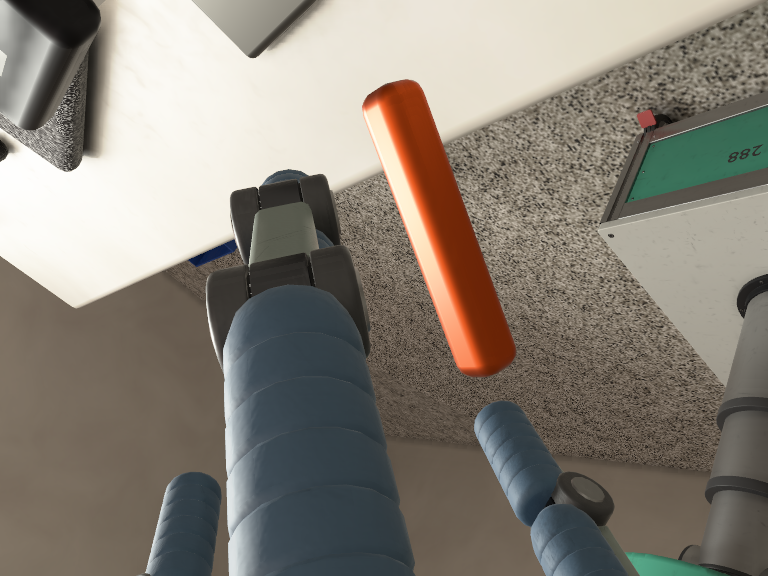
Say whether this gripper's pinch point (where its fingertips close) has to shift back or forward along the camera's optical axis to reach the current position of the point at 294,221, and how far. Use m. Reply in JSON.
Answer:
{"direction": "back", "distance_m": 0.071}

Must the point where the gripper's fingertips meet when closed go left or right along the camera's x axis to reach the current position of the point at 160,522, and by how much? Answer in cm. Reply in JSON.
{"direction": "left", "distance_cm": 4.6}

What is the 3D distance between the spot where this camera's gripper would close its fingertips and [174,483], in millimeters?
53

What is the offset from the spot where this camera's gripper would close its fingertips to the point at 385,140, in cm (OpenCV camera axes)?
(1.4, -8.9, 9.0)

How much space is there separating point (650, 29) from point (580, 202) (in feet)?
4.185

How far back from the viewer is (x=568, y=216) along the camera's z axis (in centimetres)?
167.5

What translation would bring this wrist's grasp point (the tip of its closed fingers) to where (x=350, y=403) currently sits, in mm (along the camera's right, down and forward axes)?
(10, -19, -111)

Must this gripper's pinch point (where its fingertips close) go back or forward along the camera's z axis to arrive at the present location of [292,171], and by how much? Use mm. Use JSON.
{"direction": "back", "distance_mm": 20}

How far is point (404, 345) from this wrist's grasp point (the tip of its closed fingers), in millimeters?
2678

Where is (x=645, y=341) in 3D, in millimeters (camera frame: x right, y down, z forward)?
(789, 161, 1959)

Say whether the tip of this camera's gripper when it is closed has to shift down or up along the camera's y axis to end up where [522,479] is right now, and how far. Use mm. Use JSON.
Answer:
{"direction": "down", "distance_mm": 19}

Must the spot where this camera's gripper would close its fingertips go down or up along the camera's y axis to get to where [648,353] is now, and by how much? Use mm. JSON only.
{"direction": "down", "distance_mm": 173}

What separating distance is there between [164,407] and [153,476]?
0.358 m

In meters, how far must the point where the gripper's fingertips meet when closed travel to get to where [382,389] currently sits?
3.310

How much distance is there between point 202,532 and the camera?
167mm

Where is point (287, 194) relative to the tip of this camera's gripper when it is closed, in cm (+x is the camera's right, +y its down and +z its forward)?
(-0.4, -4.6, -5.8)

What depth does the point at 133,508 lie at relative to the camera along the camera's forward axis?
10.943 ft

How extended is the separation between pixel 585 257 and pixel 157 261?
114.2 cm

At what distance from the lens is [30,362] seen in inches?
123.66

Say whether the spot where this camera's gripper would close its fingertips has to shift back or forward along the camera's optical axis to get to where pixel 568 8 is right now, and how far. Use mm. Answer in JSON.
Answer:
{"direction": "forward", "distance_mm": 224}
